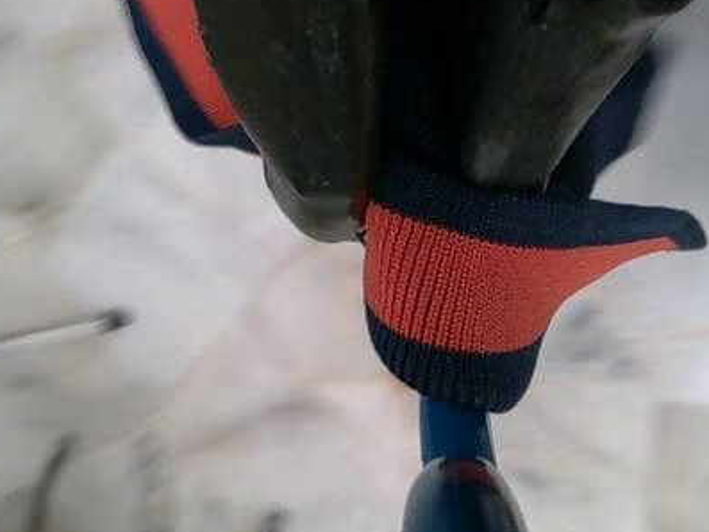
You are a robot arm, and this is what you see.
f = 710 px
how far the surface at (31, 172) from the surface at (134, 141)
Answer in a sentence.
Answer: It's about 19.0cm.
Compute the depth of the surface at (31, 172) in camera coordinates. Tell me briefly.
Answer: Depth: 102.9cm.
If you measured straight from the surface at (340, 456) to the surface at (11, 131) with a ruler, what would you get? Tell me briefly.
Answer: 66.5cm or so.
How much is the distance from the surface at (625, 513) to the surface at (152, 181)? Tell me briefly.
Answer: Just about 77.6cm.
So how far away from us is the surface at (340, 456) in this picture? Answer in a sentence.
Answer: The depth is 102.9cm.
